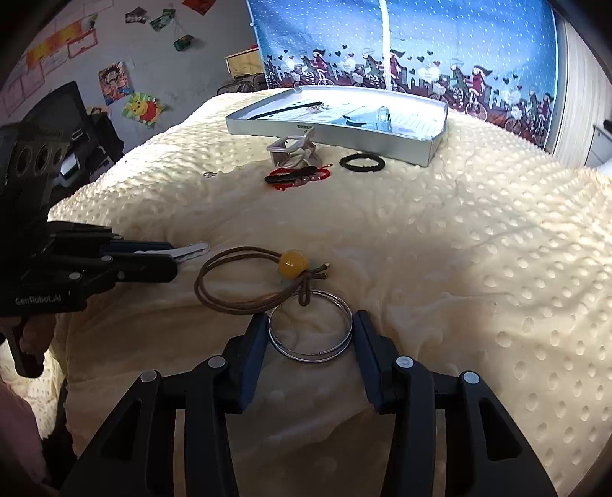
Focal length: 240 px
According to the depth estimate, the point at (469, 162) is 0.231 m from the camera.
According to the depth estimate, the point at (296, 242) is 0.161 m from the camera.
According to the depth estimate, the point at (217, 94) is 1.274 m from the camera.
